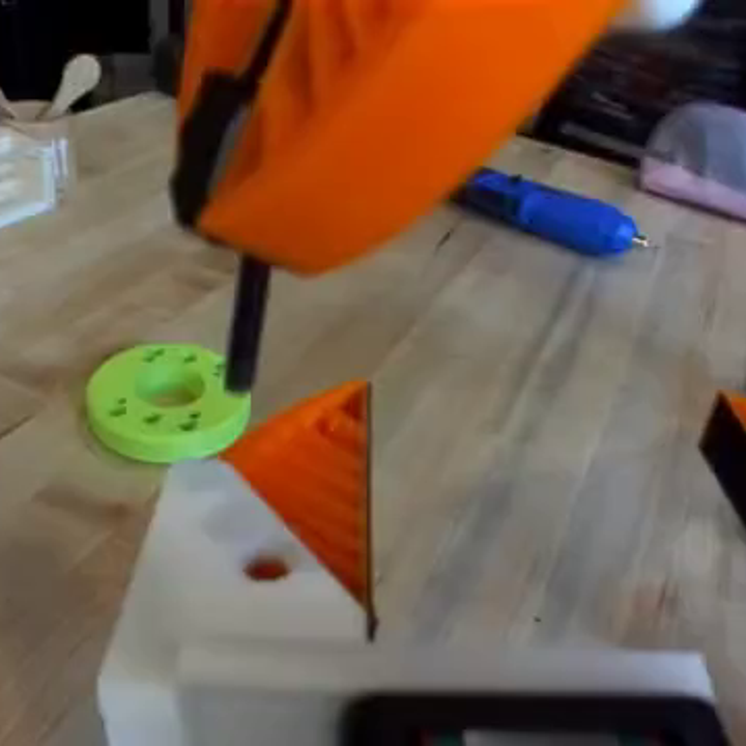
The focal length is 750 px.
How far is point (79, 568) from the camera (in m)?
0.347
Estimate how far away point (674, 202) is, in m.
0.843
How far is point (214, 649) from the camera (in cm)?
9.5
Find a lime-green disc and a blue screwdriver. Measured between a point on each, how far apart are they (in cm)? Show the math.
Lime-green disc: pixel (166, 417), depth ≈ 40.7 cm
Blue screwdriver: pixel (566, 218), depth ≈ 68.6 cm
Difference across the image ≈ 33.6 cm
Depth difference = 68.6 − 40.7 = 27.9 cm
Total distance = √(difference across the image² + depth difference²) = √(33.6² + 27.9²) = 43.7 cm
